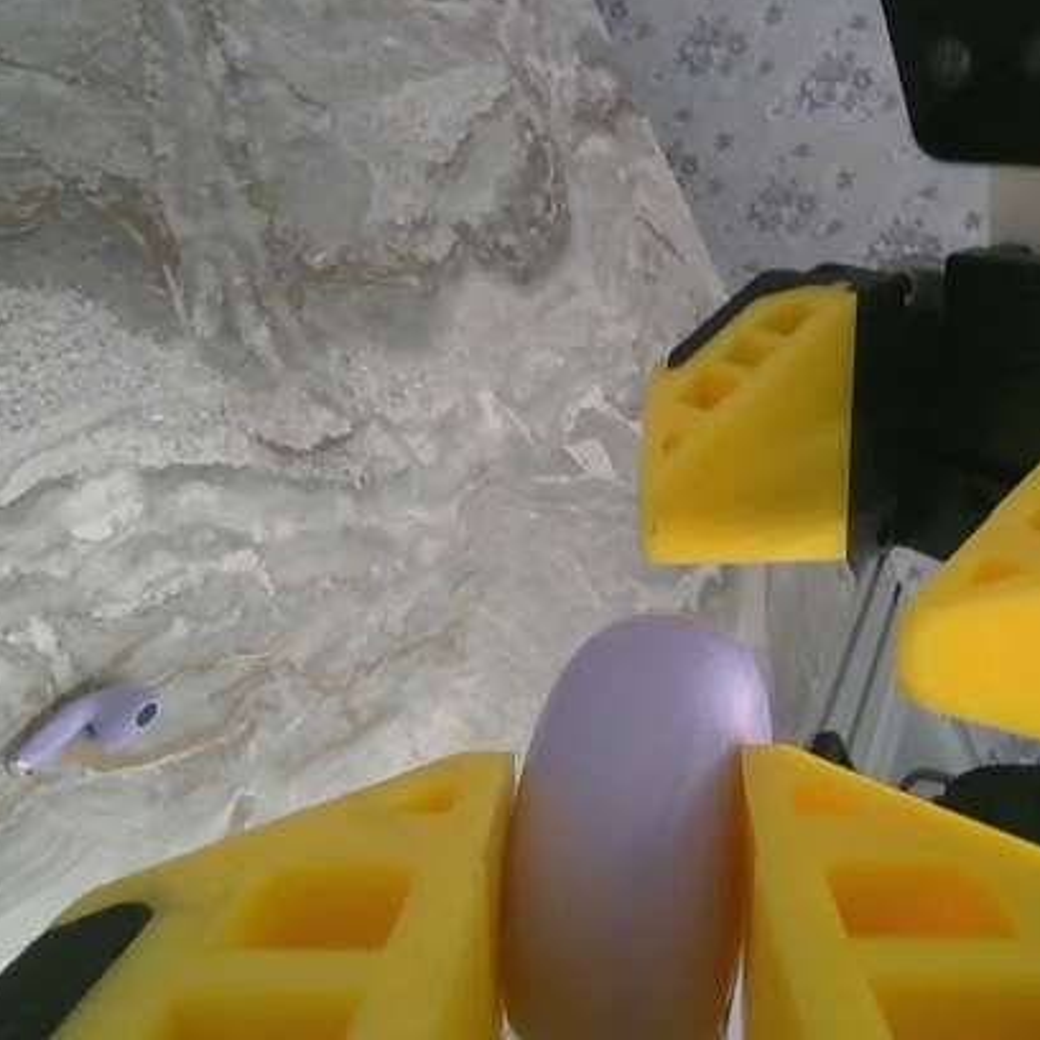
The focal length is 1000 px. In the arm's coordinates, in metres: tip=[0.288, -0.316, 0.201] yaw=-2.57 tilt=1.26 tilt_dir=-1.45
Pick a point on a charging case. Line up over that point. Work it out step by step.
Charging case: pixel (635, 811)
Spot straight below the gripper: (618, 806)
Gap right in the picture ≈ -0.009 m
Gap up in the picture ≈ -0.003 m
Picture right, in the arm's axes = (cos(yaw), sin(yaw)) = (cos(-2.57), sin(-2.57)) = (-0.841, -0.541)
Picture up, in the arm's axes = (-sin(yaw), cos(yaw)) = (0.541, -0.841)
Move = gap right × picture right + gap up × picture up = -0.009 × (-0.841, -0.541) + (-0.003) × (0.541, -0.841) = (0.006, 0.007) m
Goal = tip + move = (0.288, -0.316) + (0.006, 0.007) = (0.294, -0.309) m
Length of the move = √(0.006² + 0.007²) = 0.009 m
Lined up to begin with (within 0.02 m)? 0.009 < 0.02, so yes
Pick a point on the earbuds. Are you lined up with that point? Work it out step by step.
Earbuds: pixel (87, 720)
Spot straight below the gripper: (618, 806)
Gap right in the picture ≈ 0.033 m, ignoring height (the point only appears left of the landing spot because of the viewpoint)
Gap up in the picture ≈ 0.050 m
Picture right, in the arm's axes = (cos(yaw), sin(yaw)) = (cos(-2.57), sin(-2.57)) = (-0.841, -0.541)
Picture up, in the arm's axes = (-sin(yaw), cos(yaw)) = (0.541, -0.841)
Move = gap right × picture right + gap up × picture up = 0.033 × (-0.841, -0.541) + 0.050 × (0.541, -0.841) = (-0.001, -0.060) m
Goal = tip + move = (0.288, -0.316) + (-0.001, -0.060) = (0.287, -0.376) m
Length of the move = √((-0.001)² + (-0.060)²) = 0.060 m
Lined up (within 0.02 m)? 0.060 ≥ 0.02, so no
